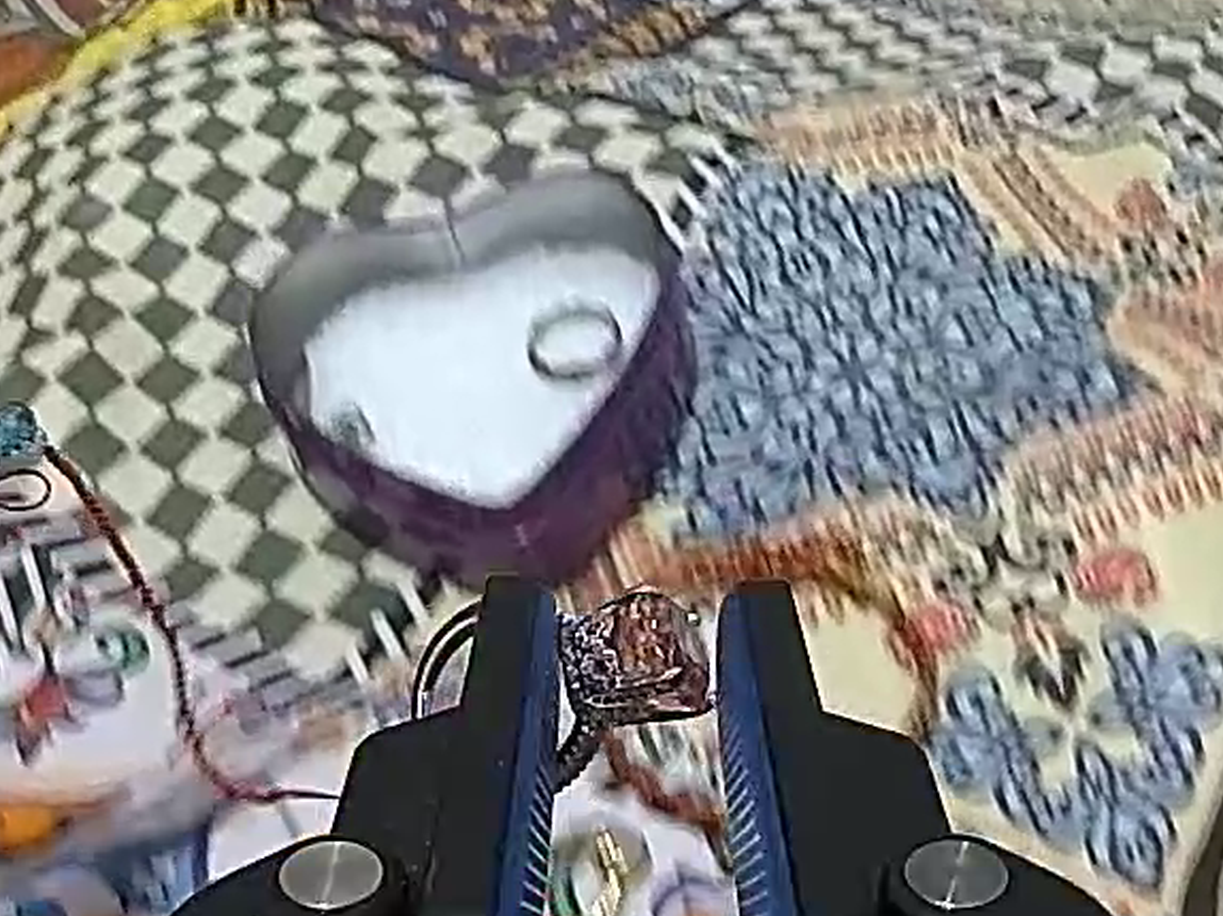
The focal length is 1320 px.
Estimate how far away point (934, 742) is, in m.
0.212
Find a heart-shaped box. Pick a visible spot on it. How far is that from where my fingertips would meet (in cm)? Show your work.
Where the fingertips would meet: pixel (623, 663), depth ≈ 12.9 cm
Heart-shaped box: pixel (591, 211), depth ≈ 32.0 cm
Ahead = object depth − fingertip depth = 32.0 − 12.9 = 19.1 cm
Right of the fingertips ≈ -0.6 cm
Down from the fingertips ≈ -5.8 cm
Distance = √(ahead² + right² + down²) = √(19.1² + (-0.6)² + (-5.8)²) = 20.0 cm
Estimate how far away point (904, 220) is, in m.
0.336
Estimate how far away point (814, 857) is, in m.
0.082
